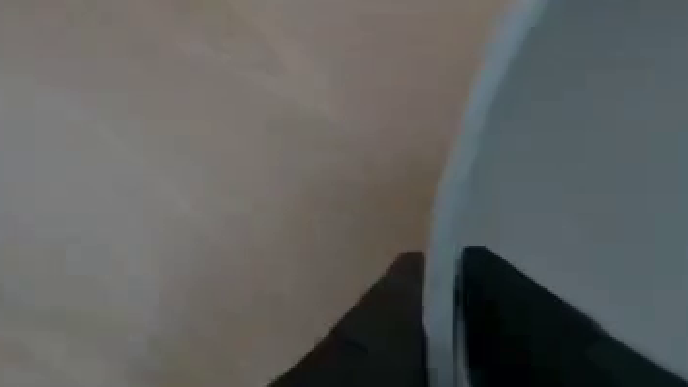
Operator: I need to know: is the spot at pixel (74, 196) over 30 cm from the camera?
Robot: No
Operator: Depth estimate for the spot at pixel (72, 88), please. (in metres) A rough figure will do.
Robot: 0.16 m
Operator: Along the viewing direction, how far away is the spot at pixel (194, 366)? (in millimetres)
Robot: 155 mm
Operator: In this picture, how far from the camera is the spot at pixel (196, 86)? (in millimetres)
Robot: 159 mm
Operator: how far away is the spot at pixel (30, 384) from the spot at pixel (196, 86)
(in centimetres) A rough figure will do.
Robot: 8 cm
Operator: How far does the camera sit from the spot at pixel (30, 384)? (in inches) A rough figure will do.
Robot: 6 in
